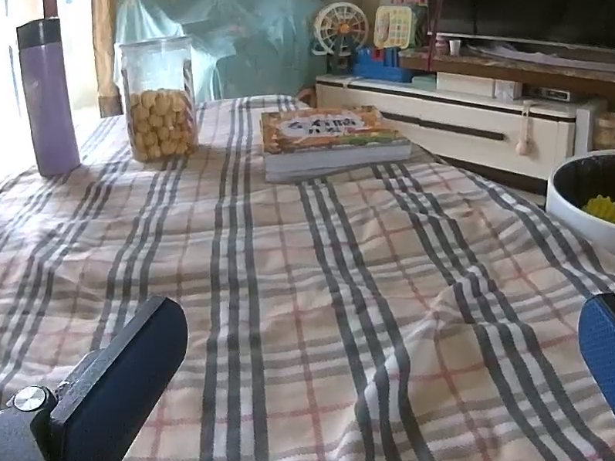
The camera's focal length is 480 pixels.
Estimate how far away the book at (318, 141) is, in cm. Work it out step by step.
True size ≈ 15.5 cm
Opposite edges: (262, 148), (396, 132)
Apparent size = √((396 - 262)² + (148 - 132)²) = 135 px
Depth = focal length · true size / apparent size = 480 · 15.5 / 135 = 55.1 cm
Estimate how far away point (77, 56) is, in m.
2.235
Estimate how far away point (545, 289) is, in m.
0.288
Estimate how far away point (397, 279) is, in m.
0.316
